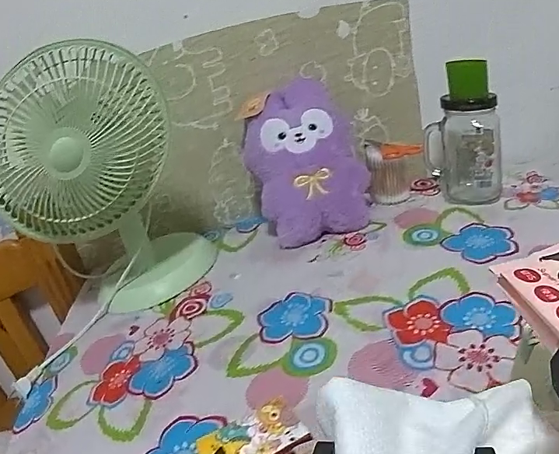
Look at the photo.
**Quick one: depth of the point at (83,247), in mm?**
~736 mm

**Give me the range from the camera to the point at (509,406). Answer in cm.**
~11.1 cm

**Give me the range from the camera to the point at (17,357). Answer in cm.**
~75.3 cm

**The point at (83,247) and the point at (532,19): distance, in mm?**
~781 mm

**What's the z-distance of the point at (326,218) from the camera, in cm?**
~58.5 cm

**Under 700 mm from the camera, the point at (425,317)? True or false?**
True

